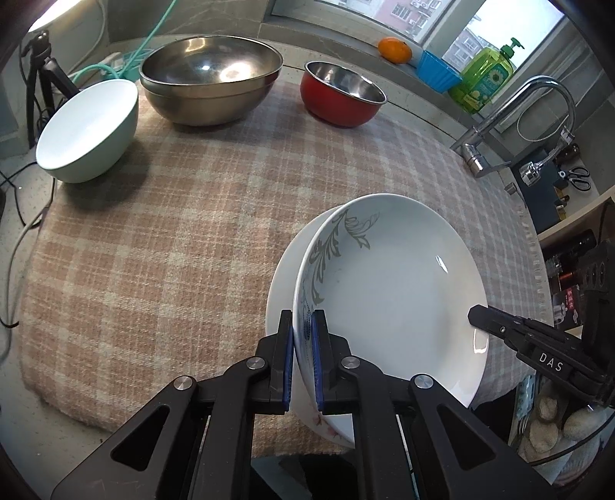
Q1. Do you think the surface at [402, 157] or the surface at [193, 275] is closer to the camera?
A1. The surface at [193, 275].

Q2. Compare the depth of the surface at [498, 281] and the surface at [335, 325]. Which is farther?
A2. The surface at [498, 281].

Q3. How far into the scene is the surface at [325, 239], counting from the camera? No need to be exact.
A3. 5 inches.

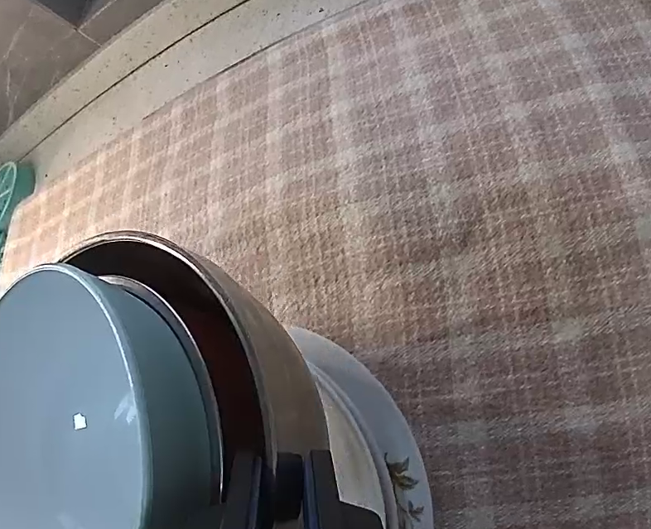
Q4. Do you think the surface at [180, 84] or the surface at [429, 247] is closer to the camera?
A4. The surface at [429, 247].

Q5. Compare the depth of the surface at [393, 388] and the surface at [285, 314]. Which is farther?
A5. The surface at [285, 314].

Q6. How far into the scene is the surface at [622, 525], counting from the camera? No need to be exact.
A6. 6 inches.

